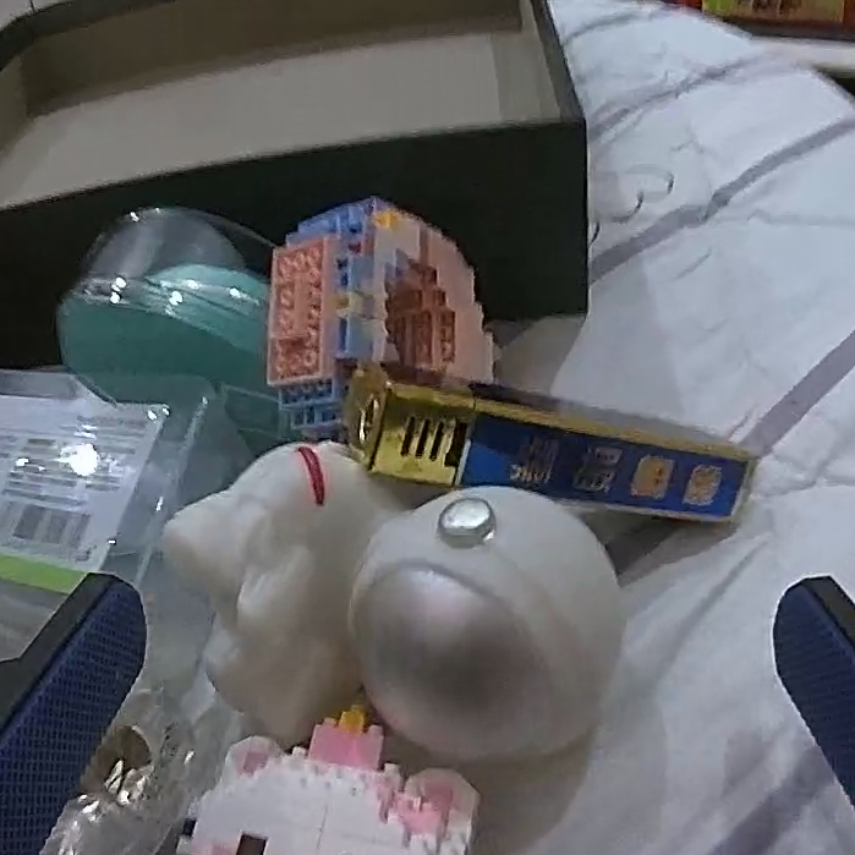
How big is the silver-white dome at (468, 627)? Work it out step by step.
True size ~ 4.0 cm
Opposite edges: (351, 631), (624, 623)
Size in the image = sqrt((624 - 351)**2 + (631 - 623)**2) = 273 px
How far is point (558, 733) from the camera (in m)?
0.105
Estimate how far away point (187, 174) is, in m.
0.163
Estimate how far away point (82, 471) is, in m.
0.140
